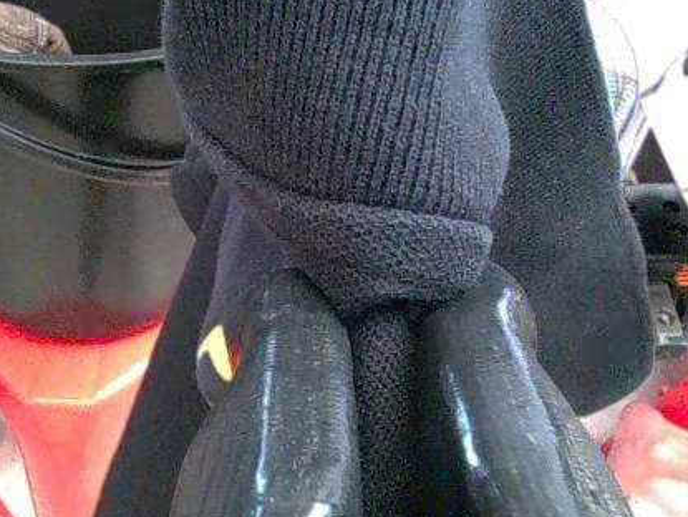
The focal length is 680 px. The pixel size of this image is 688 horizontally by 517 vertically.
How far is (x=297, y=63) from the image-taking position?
0.078 m

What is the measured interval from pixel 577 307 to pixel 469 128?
77 millimetres

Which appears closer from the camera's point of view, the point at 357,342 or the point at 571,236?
the point at 357,342

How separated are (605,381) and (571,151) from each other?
61 millimetres

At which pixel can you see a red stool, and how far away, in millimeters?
(0,406), 567 millimeters

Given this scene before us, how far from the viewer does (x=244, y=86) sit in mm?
82

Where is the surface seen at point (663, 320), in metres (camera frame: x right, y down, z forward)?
(0.110, 0.021, 0.236)

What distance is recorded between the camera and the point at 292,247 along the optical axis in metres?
0.083

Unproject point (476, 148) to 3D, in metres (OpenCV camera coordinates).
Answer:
(0.016, -0.013, 0.082)

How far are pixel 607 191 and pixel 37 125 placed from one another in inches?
13.70

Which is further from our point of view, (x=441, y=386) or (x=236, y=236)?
(x=236, y=236)

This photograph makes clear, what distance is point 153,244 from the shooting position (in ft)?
1.655

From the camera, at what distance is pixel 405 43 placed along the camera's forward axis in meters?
0.077

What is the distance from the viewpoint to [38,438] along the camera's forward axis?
1.798ft

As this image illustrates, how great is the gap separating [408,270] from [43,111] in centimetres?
36.3

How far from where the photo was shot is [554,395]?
0.067m

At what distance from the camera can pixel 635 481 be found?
1.010 metres

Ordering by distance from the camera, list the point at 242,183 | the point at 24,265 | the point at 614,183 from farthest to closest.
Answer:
1. the point at 24,265
2. the point at 614,183
3. the point at 242,183
